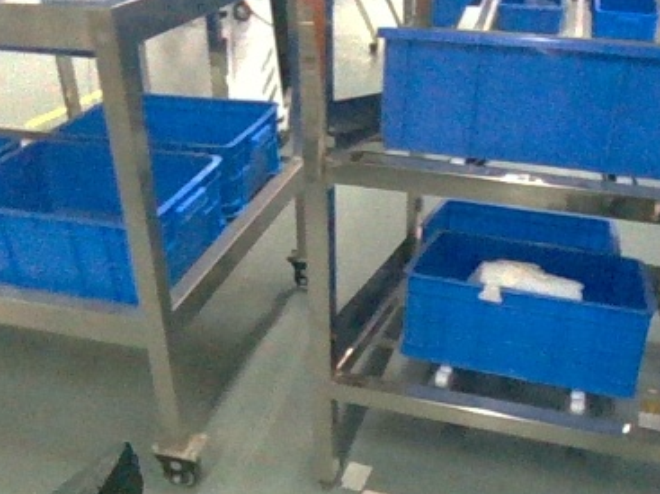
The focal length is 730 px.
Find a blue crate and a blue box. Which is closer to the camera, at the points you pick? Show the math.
Blue crate: pixel (585, 345), depth ≈ 123.3 cm
Blue box: pixel (608, 108), depth ≈ 97.6 cm
Comparison: 97.6 < 123.3
Closer to the camera: blue box
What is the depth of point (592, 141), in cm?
99.8
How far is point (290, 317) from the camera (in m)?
1.916
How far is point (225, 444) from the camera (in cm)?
151.5
